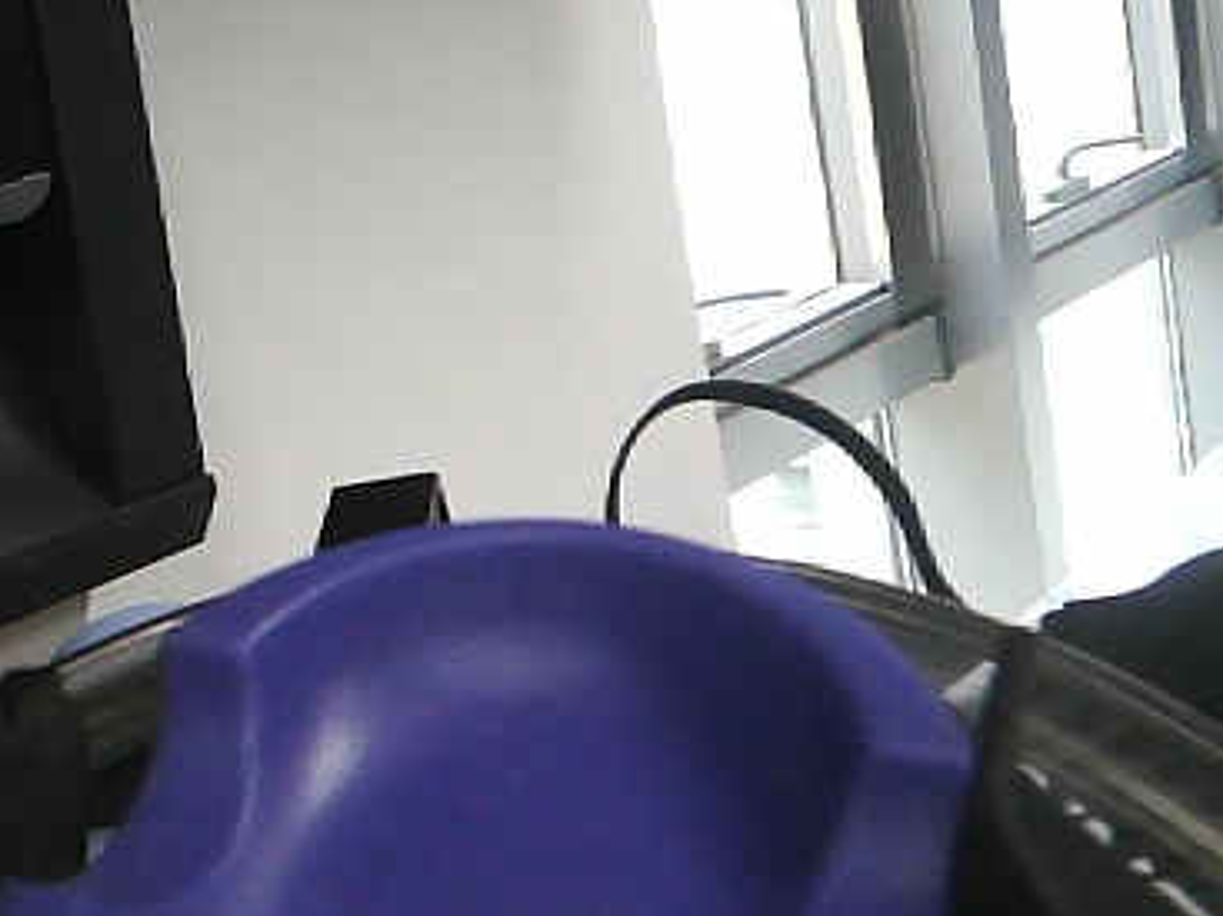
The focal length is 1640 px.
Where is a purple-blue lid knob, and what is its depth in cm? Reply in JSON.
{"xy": [524, 871], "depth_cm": 10.6}
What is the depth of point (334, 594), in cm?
11.9
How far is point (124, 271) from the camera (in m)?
0.498
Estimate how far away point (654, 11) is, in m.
0.810
